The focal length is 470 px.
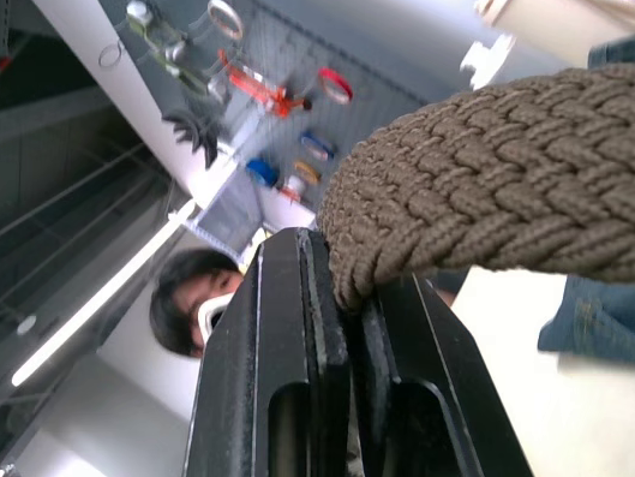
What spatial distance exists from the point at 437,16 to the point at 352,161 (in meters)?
0.879

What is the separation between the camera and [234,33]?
986 millimetres

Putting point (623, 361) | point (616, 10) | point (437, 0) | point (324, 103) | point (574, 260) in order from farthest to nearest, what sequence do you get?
point (324, 103) → point (437, 0) → point (616, 10) → point (623, 361) → point (574, 260)

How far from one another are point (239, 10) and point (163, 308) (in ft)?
2.004

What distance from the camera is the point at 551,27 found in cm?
46.1

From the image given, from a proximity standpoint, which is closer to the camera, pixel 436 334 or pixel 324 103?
pixel 436 334

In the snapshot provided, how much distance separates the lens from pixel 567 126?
0.204 feet

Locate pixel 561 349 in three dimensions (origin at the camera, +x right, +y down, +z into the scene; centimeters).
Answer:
(18.2, 8.2, 35.8)

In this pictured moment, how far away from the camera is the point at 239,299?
7.0cm

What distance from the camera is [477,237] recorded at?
0.197ft

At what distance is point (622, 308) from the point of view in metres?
0.308

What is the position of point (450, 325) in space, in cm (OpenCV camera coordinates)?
(1.9, 1.2, 6.8)

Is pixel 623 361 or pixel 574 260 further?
pixel 623 361

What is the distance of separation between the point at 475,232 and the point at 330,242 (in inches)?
0.97

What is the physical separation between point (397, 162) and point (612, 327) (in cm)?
30.1

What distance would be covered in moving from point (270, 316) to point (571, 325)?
359 mm

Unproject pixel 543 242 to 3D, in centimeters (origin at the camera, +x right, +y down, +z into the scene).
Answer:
(2.8, 0.0, 5.9)

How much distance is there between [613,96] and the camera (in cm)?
6.3

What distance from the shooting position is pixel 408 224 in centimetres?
6.3

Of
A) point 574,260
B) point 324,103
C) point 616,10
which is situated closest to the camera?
point 574,260

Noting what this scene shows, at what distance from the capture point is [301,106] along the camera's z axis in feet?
3.596

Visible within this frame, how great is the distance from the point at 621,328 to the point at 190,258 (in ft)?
2.552

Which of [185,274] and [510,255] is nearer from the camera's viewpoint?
[510,255]
